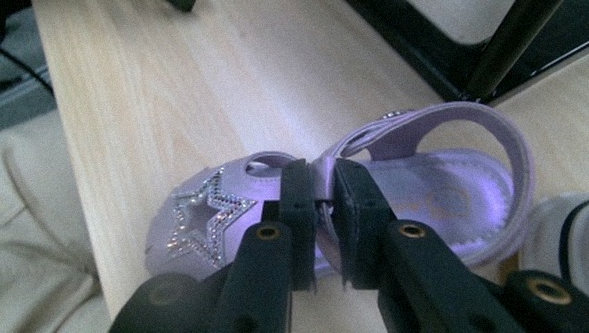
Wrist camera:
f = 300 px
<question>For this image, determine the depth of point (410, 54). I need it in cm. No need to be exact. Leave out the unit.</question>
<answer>20</answer>
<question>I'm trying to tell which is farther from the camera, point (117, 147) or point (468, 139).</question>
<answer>point (117, 147)</answer>
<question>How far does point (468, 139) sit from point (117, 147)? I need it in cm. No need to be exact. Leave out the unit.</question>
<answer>23</answer>
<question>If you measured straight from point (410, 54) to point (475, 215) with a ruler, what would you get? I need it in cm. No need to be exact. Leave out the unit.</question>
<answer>12</answer>
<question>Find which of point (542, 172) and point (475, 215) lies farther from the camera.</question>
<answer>point (542, 172)</answer>
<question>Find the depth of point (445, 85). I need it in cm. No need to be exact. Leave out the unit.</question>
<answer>19</answer>
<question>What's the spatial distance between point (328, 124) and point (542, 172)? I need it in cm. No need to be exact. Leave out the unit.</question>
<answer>12</answer>
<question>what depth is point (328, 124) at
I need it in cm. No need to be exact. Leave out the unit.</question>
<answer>19</answer>
